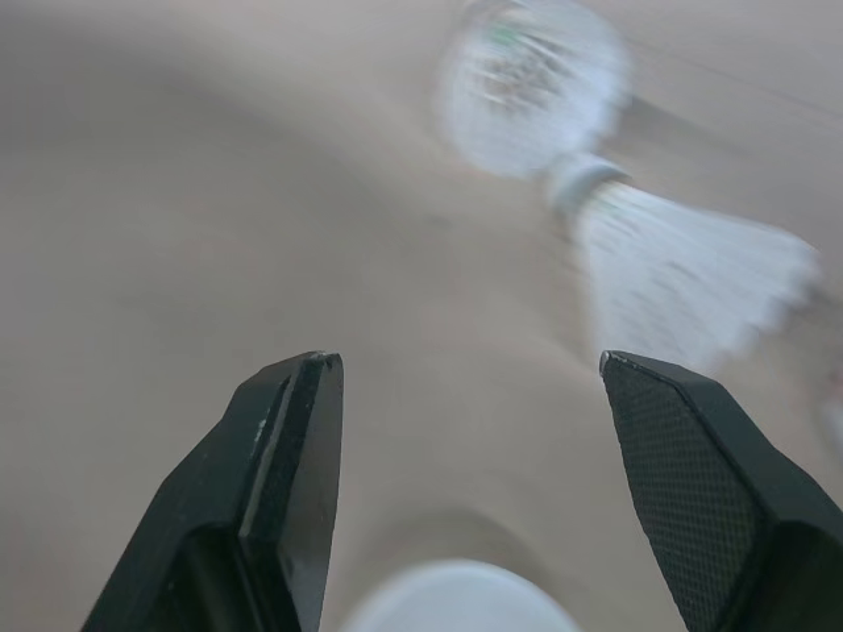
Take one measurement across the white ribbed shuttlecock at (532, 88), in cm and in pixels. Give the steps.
True size ≈ 8.3 cm
Endpoints: (441, 88), (627, 88)
Size in the image = 627 − 441 = 186 px
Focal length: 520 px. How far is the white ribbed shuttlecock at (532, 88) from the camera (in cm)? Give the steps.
Depth = focal length × true size ÷ size in the image = 520 × 8.3 ÷ 186 = 23.2 cm
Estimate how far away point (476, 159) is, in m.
0.206
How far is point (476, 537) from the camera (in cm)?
12.5
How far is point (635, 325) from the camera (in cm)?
16.6
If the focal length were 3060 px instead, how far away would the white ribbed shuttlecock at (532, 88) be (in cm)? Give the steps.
Depth = focal length × true size ÷ size in the image = 3060 × 8.3 ÷ 186 = 136.5 cm
